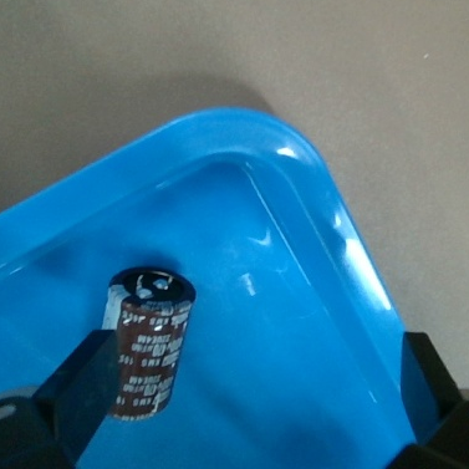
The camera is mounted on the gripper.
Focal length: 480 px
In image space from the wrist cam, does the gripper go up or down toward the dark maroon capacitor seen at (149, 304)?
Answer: Up.
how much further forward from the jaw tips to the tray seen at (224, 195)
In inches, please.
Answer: About 0.9 inches.
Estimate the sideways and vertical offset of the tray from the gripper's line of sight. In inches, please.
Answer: 0.6 inches to the left / 2.1 inches up.
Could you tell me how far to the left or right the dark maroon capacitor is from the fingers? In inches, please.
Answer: 1.4 inches to the left.
